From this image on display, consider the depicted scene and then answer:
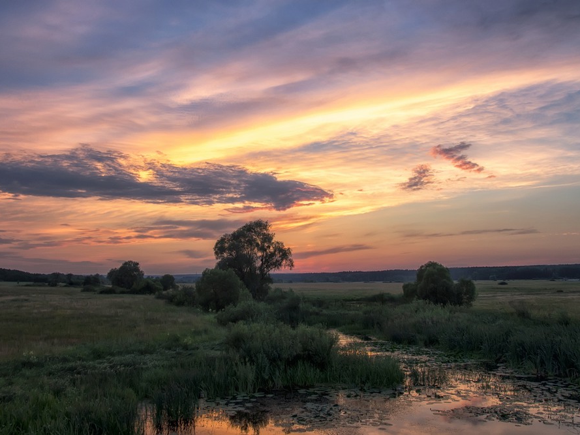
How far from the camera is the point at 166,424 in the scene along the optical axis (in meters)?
10.0

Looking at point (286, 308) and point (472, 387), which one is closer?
point (472, 387)

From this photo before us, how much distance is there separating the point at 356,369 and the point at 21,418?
31.2ft

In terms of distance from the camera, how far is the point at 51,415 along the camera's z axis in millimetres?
9492

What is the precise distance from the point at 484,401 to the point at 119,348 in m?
15.3

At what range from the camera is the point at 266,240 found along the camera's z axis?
63203 mm

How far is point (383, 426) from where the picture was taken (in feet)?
31.7

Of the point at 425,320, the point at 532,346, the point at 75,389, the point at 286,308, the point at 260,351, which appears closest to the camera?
the point at 75,389

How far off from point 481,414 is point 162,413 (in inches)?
300

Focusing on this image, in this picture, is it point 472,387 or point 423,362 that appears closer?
point 472,387

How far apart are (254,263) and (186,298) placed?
10373 millimetres

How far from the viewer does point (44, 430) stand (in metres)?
8.63

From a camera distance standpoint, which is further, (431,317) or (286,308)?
(286,308)

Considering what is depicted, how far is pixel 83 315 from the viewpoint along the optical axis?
37208 millimetres

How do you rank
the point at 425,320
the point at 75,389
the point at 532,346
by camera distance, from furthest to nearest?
the point at 425,320
the point at 532,346
the point at 75,389

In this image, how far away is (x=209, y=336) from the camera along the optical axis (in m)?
24.8

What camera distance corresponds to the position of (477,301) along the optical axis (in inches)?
2227

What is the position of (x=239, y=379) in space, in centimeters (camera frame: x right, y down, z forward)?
(-153, 489, 1325)

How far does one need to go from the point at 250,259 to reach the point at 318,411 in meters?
51.1

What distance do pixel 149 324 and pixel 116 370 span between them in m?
17.0

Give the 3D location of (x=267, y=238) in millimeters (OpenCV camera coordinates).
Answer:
(-3181, 3050, 63296)

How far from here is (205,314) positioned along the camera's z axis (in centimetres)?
4388

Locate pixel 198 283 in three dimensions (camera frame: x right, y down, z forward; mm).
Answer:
(-9870, 7112, 47389)
